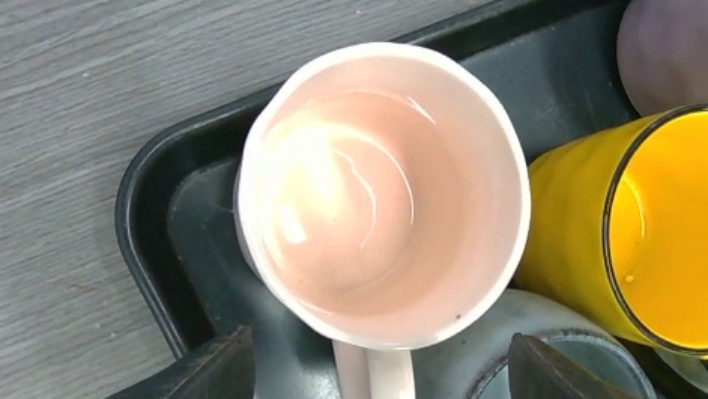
- Hit the black tray seen at x=540, y=45 from its right side, as seen in the image: would it move toward the picture's middle?
- yes
- Which sideways error, left or right from the camera's view, does the yellow cup have when the gripper is the reference?
- right
- For 'the gripper does not have the yellow cup on its ___ side' to be inaccurate in the camera view, which word goes in the blank, right or left?
- right
